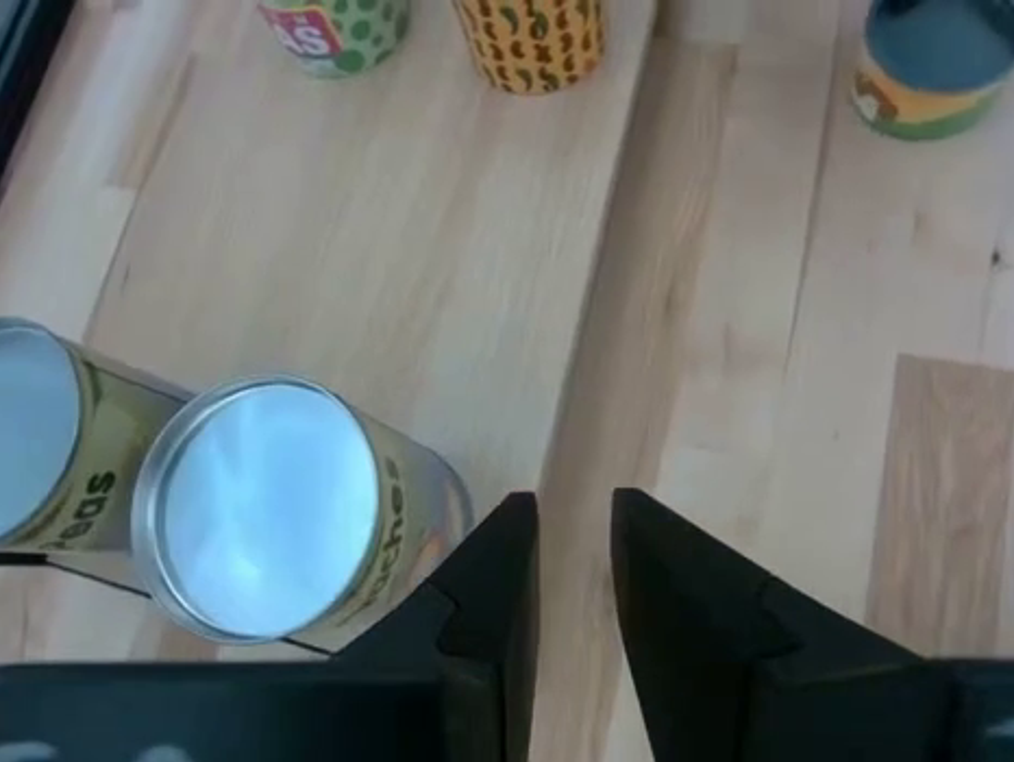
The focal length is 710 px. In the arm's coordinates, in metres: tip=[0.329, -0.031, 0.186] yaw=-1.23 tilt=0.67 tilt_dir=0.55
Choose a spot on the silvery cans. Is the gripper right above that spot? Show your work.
Silvery cans: pixel (264, 512)
Where the gripper would land: (608, 582)
Error right in the image ≈ -0.082 m
Error up in the image ≈ 0.011 m
Image right, in the arm's axes = (cos(yaw), sin(yaw)) = (cos(-1.23), sin(-1.23)) = (0.334, -0.942)
Image up, in the arm's axes = (-sin(yaw), cos(yaw)) = (0.942, 0.334)
Move = error right × image right + error up × image up = -0.082 × (0.334, -0.942) + 0.011 × (0.942, 0.334) = (-0.017, 0.081) m
Target = tip + move = (0.329, -0.031) + (-0.017, 0.081) = (0.312, 0.050) m
Length of the move = √((-0.017)² + 0.081²) = 0.083 m
Lined up (within 0.02 m)? 0.083 ≥ 0.02, so no
